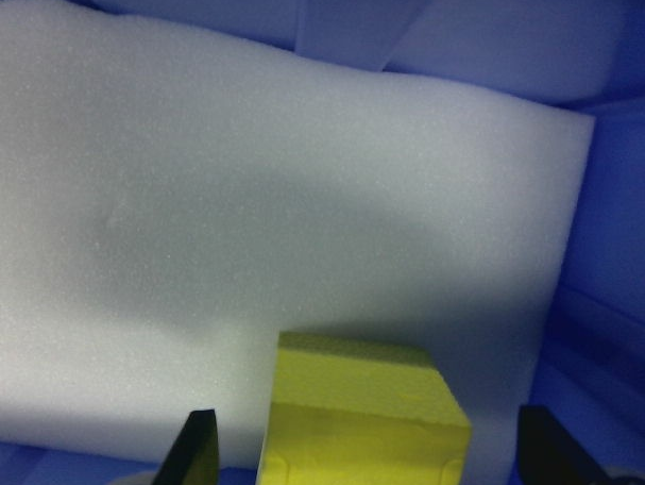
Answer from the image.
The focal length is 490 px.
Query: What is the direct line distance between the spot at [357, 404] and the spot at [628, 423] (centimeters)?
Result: 9.5 cm
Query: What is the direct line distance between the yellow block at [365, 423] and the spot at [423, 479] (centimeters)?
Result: 2.6 cm
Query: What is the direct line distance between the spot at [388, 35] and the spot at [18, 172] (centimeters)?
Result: 14.3 cm
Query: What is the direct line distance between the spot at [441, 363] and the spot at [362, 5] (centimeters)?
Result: 14.5 cm
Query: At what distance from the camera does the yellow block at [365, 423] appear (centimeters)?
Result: 14.9 cm
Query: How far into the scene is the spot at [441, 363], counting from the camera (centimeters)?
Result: 20.7 cm
